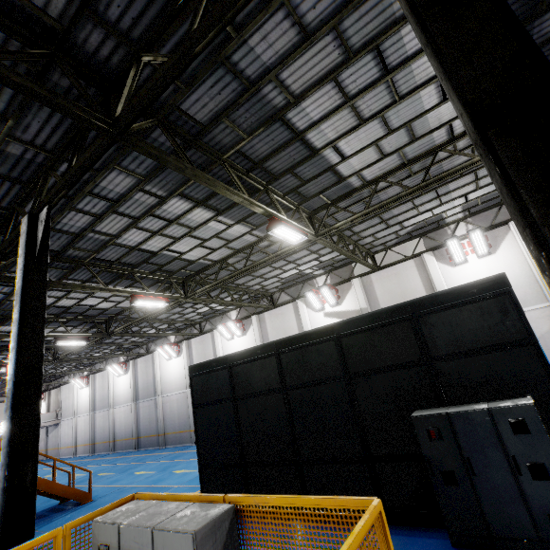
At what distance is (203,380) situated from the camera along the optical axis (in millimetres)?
10758

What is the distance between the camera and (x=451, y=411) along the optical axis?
588cm

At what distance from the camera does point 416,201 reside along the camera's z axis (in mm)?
12719

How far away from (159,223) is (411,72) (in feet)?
27.6

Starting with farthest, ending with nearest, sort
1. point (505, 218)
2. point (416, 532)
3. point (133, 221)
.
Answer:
point (505, 218)
point (133, 221)
point (416, 532)

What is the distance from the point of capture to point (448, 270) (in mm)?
15402

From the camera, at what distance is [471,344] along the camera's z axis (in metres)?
6.36

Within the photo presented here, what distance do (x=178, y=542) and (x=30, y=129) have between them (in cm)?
763

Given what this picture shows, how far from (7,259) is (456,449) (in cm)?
1417

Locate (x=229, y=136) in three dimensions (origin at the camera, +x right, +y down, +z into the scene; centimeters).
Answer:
(-112, -341, 739)

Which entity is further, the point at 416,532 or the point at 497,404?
the point at 416,532

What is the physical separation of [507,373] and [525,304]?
10.0 metres

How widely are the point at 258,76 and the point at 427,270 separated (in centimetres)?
1353

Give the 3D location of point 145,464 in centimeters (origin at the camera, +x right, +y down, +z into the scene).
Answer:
(-851, 1246, 2038)

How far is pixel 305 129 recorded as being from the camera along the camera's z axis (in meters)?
7.66

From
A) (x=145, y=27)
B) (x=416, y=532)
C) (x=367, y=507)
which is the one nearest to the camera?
(x=367, y=507)

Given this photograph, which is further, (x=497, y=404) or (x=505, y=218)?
(x=505, y=218)

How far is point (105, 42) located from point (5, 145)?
3444 millimetres

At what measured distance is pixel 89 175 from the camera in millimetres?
7739

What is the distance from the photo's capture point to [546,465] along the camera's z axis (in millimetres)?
4967

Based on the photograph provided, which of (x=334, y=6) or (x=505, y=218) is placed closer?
(x=334, y=6)

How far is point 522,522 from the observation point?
5041mm

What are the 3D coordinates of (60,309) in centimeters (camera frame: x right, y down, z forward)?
(-1143, 183, 1637)
